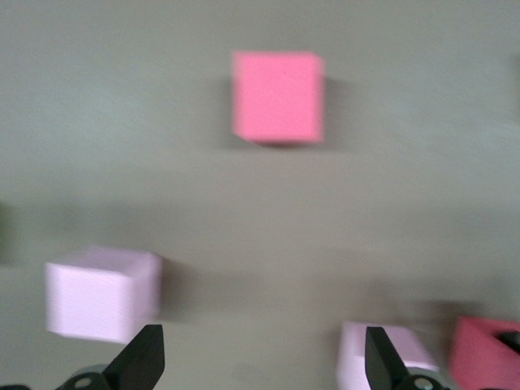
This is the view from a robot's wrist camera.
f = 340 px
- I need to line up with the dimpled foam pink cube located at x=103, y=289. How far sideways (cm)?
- 13.5 cm to the left
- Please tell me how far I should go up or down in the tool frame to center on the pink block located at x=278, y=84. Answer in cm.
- 14.9 cm up
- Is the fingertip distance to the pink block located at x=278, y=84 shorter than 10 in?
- Yes
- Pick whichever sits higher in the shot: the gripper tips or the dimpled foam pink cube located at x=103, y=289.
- The dimpled foam pink cube located at x=103, y=289
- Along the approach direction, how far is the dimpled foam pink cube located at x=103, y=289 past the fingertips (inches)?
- 4.2 in
